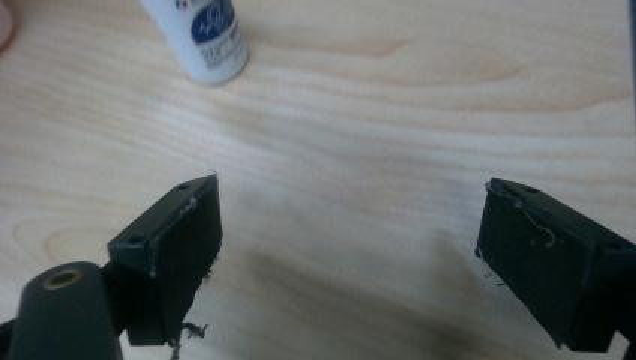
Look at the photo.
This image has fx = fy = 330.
estimated depth of the bottle located at x=203, y=38: 12.4 cm
distance camera to pixel x=281, y=293: 10.7 cm
camera-nearest of pixel x=20, y=20 and pixel x=459, y=311: pixel x=459, y=311
depth at pixel x=105, y=240: 11.9 cm
pixel x=480, y=228 depth from viewpoint: 10.9 cm
line length pixel x=20, y=20 to pixel x=281, y=293: 20.2 cm
line length the bottle located at x=203, y=38 to pixel x=480, y=228: 12.2 cm
depth of pixel x=483, y=152: 12.5 cm
